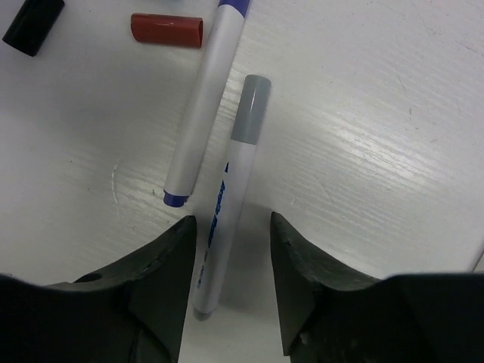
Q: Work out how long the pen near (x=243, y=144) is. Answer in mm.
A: Roughly 127 millimeters.
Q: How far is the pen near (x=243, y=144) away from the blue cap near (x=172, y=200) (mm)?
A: Roughly 43 millimeters.
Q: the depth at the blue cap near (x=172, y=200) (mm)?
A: Roughly 142 millimeters.
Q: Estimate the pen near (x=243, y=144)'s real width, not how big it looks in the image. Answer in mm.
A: Roughly 12 millimeters.
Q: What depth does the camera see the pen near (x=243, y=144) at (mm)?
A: Roughly 142 millimeters.
